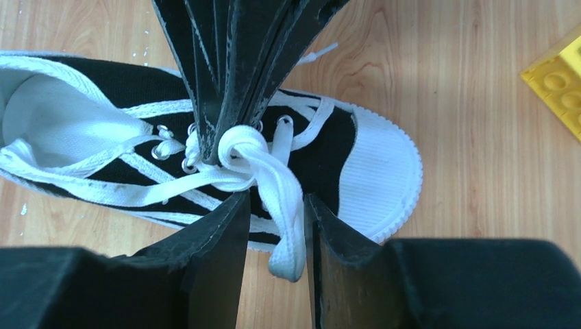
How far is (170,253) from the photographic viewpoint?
0.077m

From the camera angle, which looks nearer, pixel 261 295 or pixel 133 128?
pixel 133 128

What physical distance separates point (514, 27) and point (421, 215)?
0.488 feet

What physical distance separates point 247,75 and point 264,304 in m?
0.152

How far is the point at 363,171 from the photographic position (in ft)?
0.520

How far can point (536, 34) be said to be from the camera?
205 millimetres

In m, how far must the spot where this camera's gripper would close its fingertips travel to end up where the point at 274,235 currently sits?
0.021

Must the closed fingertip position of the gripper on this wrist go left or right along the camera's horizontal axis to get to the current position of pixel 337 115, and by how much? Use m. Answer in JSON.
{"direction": "right", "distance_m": 0.033}

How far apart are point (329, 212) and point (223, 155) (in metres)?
0.050

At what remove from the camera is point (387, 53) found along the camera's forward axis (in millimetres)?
205

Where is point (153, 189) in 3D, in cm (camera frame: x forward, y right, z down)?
(13.3, -6.1, 1.2)

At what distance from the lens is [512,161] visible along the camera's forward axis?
7.81 inches

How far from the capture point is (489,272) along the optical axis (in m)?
0.032

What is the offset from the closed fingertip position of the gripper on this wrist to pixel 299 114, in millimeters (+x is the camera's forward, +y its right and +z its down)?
(3, 12, -43)

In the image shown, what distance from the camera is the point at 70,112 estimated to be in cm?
16.5

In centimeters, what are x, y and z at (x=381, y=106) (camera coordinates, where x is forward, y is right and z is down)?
(20.2, 6.4, -3.9)

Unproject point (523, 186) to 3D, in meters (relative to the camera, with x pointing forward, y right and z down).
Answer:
(0.197, 0.160, 0.016)

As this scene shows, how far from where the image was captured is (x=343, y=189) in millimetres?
159

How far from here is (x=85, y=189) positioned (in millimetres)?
127

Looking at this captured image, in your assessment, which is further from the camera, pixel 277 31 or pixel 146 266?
pixel 277 31

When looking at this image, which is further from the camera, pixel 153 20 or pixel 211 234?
pixel 153 20

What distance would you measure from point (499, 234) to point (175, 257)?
210mm

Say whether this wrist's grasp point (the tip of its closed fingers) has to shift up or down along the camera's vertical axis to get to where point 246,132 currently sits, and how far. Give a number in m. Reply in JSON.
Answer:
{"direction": "up", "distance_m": 0.030}

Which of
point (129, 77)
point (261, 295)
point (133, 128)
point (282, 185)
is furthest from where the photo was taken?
point (261, 295)

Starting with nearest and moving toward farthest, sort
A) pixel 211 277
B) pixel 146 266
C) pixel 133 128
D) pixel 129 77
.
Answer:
pixel 146 266
pixel 211 277
pixel 129 77
pixel 133 128

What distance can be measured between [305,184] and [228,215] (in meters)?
0.058

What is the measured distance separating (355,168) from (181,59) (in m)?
0.100
